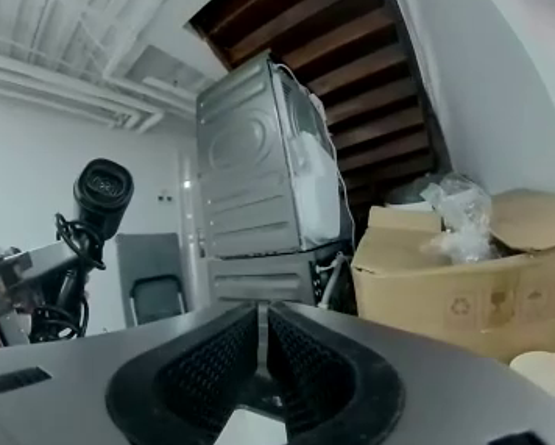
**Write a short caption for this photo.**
A gripper's view of a white-walled room with stacked grey machines and an open cardboard box.

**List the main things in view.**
In view are a black gripper, a cardboard box with clear plastic in it, stacked grey appliances, a black cylindrical device with cables, a chair and the underside of a staircase.

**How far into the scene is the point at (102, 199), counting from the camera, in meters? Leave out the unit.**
0.22

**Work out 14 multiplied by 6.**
84

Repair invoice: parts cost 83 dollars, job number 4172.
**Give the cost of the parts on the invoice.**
83 dollars

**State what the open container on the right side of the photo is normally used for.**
A cardboard box is normally used for packing, storing or shipping things.

